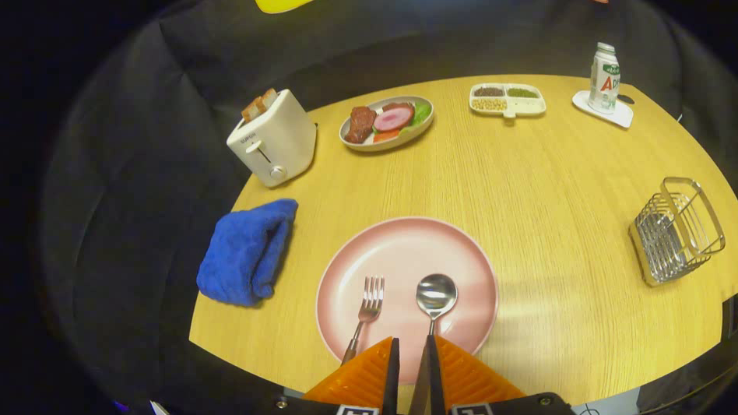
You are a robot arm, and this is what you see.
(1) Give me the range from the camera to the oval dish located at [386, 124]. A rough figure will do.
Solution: 46 centimeters.
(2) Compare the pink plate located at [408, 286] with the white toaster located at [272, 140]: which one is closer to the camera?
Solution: The pink plate.
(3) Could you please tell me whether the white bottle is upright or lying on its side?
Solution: The white bottle is standing upright.
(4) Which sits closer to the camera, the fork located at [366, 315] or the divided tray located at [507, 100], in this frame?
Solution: The fork.
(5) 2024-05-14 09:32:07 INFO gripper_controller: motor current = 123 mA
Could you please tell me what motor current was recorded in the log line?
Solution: The recorded motor current was 123 mA.
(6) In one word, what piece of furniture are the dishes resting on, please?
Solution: Table
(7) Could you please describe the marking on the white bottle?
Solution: The bottle has a large red letter A on it, along with some green.
